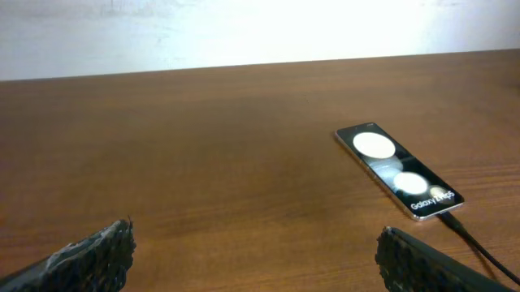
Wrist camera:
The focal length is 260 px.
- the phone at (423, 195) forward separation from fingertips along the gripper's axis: 17.4 cm
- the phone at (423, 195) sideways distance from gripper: 18.6 cm to the right
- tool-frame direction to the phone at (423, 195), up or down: down
